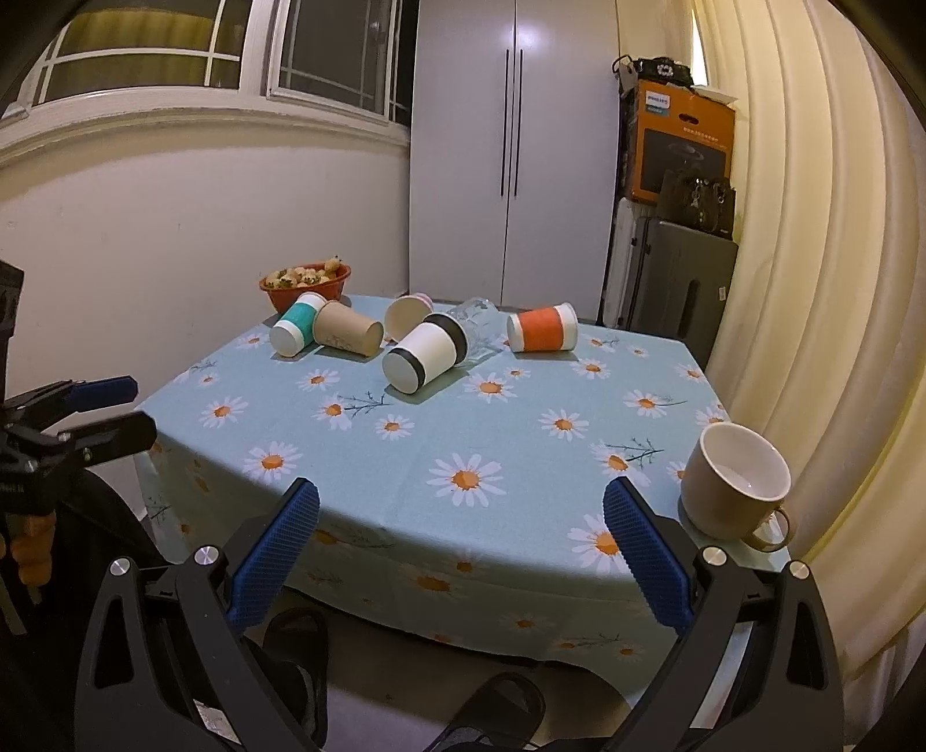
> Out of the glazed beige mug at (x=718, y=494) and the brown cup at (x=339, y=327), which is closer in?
That would be the glazed beige mug.
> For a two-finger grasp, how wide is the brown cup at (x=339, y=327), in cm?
It measures about 5.5 cm.
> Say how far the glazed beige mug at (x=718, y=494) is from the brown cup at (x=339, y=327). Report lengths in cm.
approx 47.8 cm
